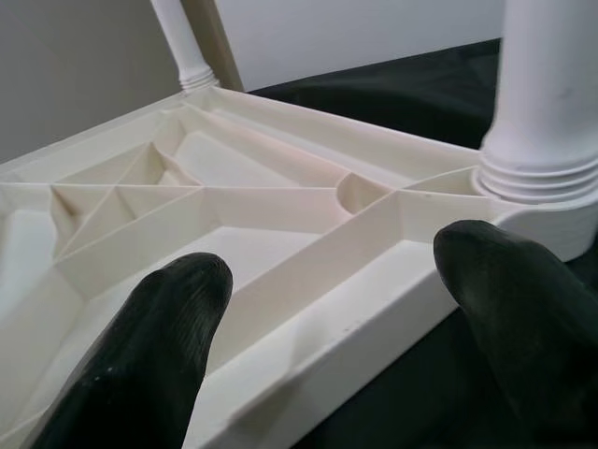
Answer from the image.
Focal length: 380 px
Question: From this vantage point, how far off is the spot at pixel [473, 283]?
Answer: It's roughly 3.3 inches from the lens.

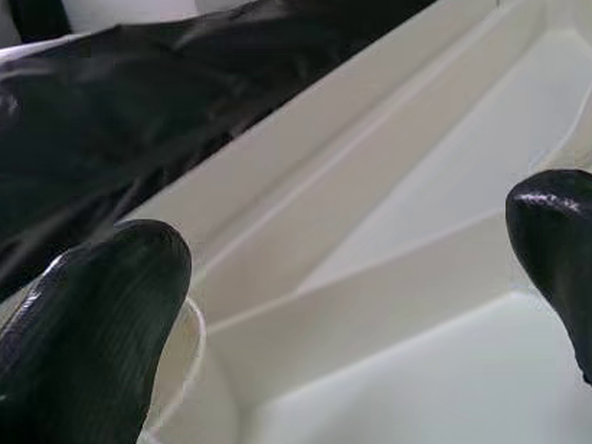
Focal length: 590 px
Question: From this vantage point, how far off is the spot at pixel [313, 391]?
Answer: It's roughly 5.9 inches from the lens.

